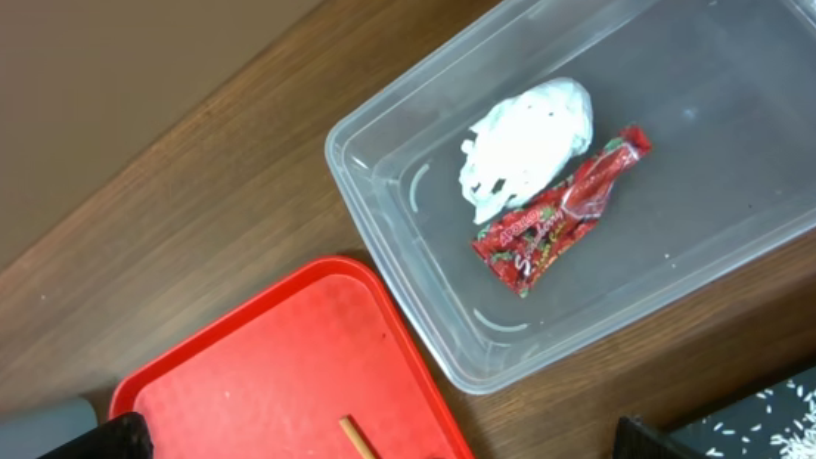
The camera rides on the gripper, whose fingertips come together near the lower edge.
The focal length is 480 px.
- Tell me how much farther the gripper must advance to line up with the chopstick seen at [346, 421].
- Around 224 mm
- Is the chopstick seen at [346, 421] on the left or right of the gripper as seen in the photo?
- Left
